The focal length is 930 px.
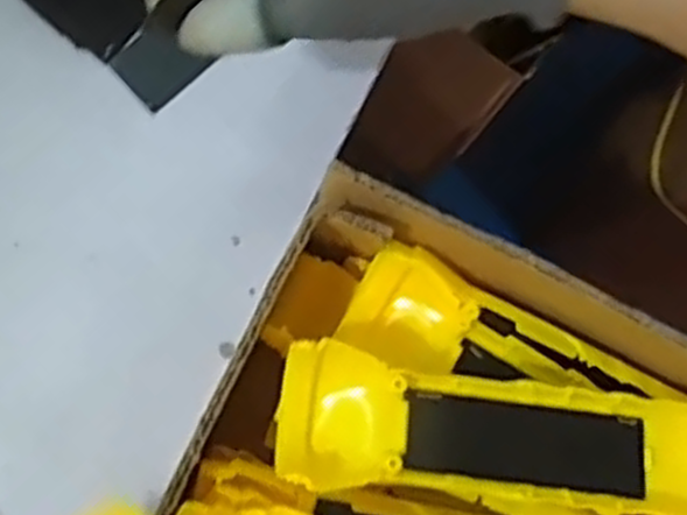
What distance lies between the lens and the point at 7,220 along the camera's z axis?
1.260ft

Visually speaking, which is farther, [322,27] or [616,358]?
[616,358]

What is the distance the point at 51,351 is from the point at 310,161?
134 millimetres

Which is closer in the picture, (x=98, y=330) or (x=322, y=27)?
(x=322, y=27)

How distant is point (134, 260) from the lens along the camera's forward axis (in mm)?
390

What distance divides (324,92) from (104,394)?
15.6 centimetres

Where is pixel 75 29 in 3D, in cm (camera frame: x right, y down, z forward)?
(-11.5, -9.8, 38.8)

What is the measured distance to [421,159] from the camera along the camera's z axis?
0.757m

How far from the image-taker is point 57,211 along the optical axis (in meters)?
0.387

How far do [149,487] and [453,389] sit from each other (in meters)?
0.127

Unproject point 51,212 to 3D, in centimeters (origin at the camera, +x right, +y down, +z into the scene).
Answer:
(-12.3, -1.9, 38.6)

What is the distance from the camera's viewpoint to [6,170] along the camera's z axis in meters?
0.384

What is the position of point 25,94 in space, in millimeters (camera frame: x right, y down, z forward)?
(-136, -69, 385)

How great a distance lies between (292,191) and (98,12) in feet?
0.373

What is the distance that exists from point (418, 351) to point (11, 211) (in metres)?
0.180

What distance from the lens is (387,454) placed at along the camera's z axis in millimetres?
352

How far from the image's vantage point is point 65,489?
376mm

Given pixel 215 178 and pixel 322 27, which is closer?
pixel 322 27

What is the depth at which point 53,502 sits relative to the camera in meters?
0.374

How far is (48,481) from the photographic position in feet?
1.233

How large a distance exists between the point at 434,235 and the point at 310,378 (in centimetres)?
7.7
